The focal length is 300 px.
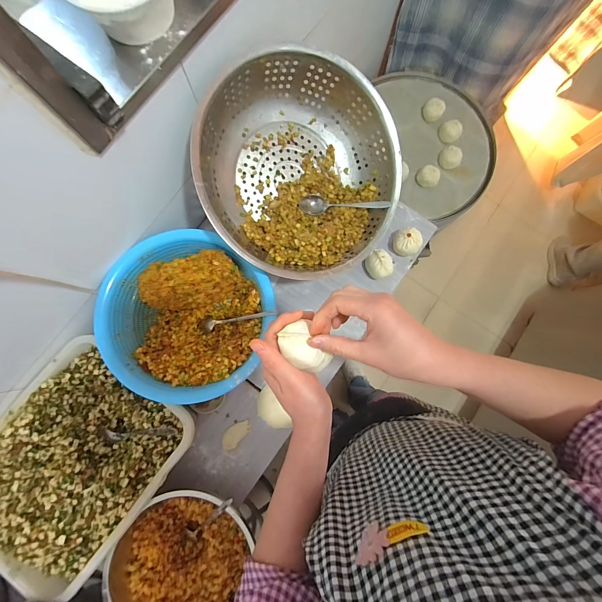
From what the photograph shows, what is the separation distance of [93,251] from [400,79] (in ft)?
3.77

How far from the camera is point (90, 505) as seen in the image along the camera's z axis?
0.52 meters

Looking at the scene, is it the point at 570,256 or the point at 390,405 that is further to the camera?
the point at 570,256

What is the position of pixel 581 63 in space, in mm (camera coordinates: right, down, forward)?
(1524, -1293, 1631)

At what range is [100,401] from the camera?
607 millimetres

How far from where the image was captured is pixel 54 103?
0.32 meters

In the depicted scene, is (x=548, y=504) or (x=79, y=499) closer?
(x=548, y=504)

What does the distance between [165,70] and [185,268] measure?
297 millimetres

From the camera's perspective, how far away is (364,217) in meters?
0.66

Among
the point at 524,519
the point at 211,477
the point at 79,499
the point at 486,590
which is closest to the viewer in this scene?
the point at 486,590

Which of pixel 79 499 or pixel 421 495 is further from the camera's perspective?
pixel 79 499

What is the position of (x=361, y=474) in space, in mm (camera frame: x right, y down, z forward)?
(76, 218, 377)

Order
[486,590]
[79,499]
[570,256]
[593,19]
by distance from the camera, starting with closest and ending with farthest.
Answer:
[486,590], [79,499], [570,256], [593,19]

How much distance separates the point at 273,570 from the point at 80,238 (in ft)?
1.91

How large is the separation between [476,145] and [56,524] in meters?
1.48

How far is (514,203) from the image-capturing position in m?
1.58

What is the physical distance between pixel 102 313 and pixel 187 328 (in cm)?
15.1

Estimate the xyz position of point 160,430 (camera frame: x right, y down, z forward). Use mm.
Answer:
(-258, 238, 551)

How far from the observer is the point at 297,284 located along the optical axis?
2.364 feet

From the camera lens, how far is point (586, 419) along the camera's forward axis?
304 millimetres

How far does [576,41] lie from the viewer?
1679 millimetres

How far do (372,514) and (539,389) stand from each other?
0.22 meters

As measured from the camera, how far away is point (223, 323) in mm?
632
